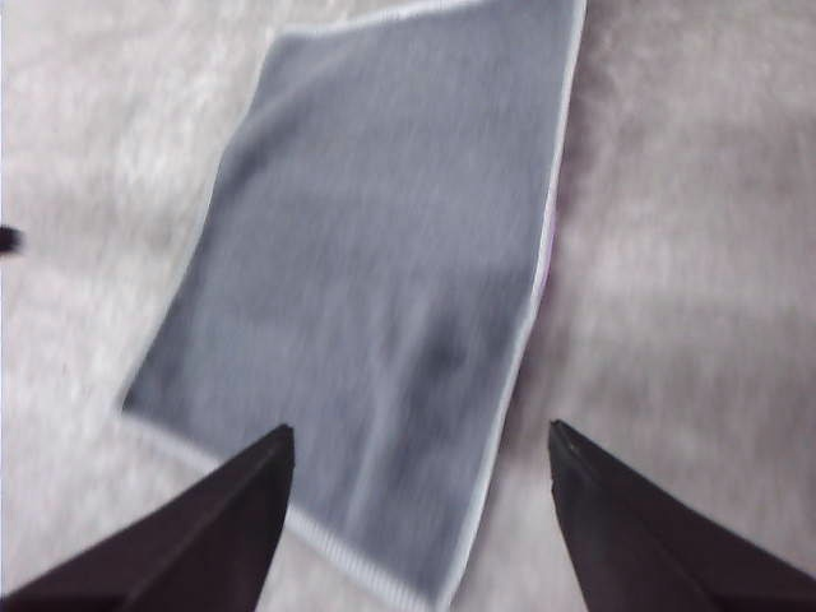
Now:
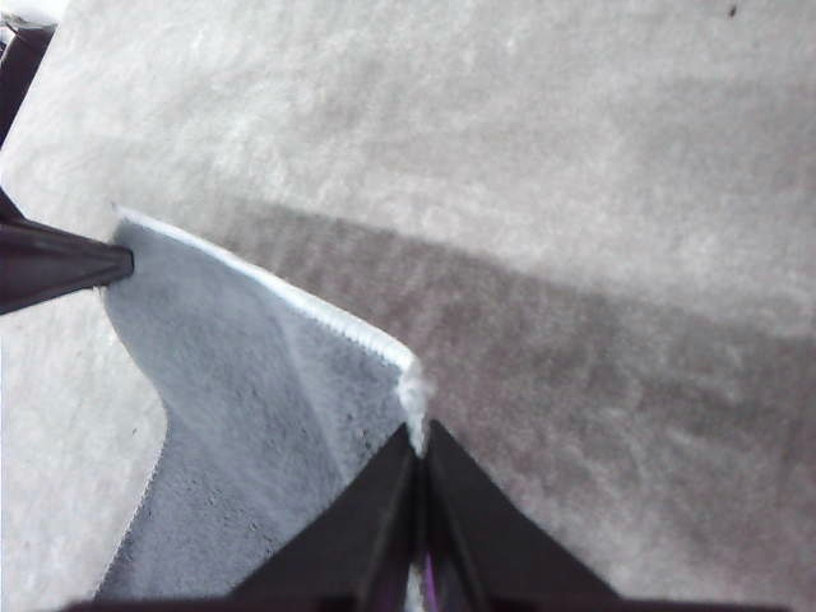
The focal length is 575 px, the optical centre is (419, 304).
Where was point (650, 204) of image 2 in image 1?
out of view
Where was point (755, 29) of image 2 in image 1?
out of view
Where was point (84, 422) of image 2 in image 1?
[113, 253]
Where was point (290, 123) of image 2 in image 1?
out of view
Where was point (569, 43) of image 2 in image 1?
out of view
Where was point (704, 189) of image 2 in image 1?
out of view
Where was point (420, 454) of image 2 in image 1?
on the gripper
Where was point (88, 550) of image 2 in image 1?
[134, 340]
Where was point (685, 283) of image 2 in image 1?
out of view
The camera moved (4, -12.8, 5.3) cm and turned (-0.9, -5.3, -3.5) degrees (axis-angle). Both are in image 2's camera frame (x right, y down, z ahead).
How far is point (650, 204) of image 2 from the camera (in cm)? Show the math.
Match in image 1: out of view, so can't triangulate
Depth ~ 18.3 cm
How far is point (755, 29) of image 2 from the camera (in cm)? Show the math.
Match in image 1: out of view, so can't triangulate
Depth ~ 17.9 cm
